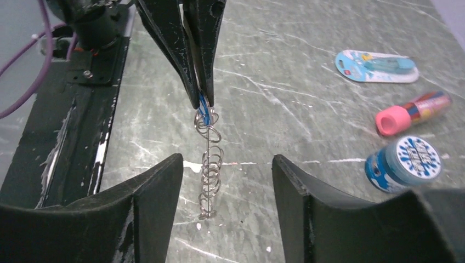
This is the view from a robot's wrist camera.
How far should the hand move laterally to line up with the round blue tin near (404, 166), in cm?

21.7 cm right

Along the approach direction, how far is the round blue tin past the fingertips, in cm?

7.5 cm

